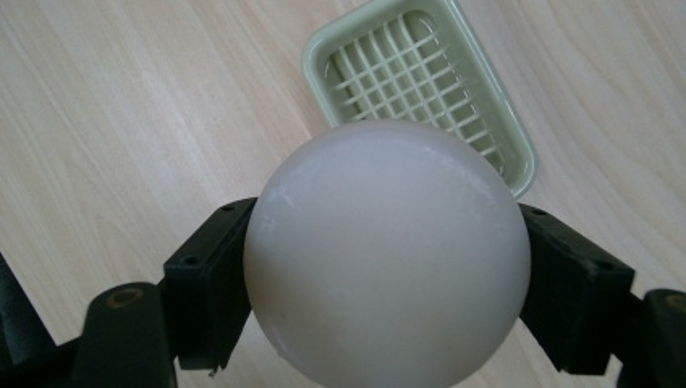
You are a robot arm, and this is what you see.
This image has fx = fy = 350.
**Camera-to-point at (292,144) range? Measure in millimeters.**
210mm

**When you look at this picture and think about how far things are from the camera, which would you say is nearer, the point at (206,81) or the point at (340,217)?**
The point at (340,217)

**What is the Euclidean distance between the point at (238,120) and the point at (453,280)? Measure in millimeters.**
174mm

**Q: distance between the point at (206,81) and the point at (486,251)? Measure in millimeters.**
195mm

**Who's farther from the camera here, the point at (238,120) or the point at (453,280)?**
The point at (238,120)

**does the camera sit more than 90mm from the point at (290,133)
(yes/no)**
Yes

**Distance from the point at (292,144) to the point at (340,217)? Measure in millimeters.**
144mm

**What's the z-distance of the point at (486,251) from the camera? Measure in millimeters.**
74mm

